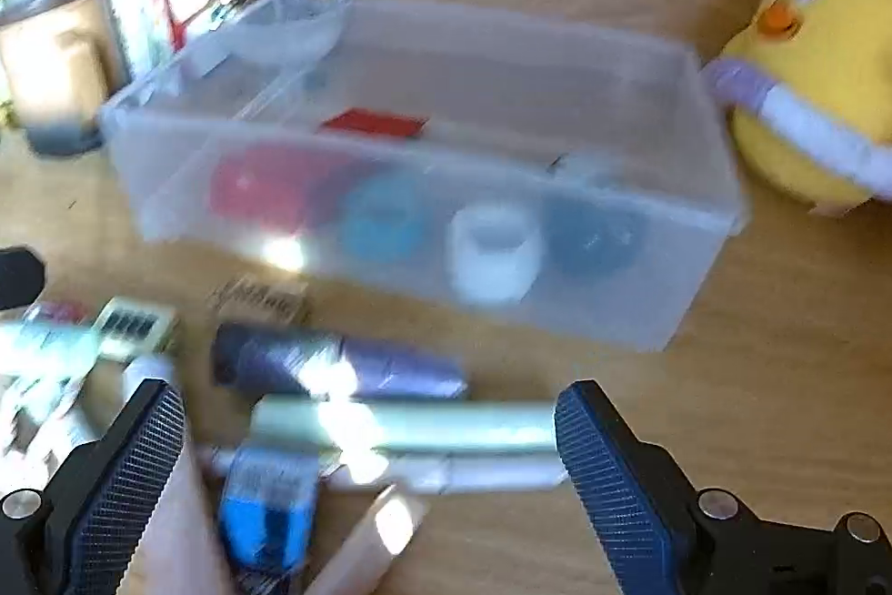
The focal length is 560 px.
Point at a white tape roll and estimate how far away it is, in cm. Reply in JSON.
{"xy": [492, 253], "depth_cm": 19.9}
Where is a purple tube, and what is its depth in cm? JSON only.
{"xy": [376, 363], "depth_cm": 18.5}
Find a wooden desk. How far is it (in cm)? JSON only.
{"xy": [785, 459], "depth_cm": 15.6}
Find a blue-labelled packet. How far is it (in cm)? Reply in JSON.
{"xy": [267, 504], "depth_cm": 15.3}
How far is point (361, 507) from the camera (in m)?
0.165
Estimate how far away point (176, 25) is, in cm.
36.8
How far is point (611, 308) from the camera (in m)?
0.195
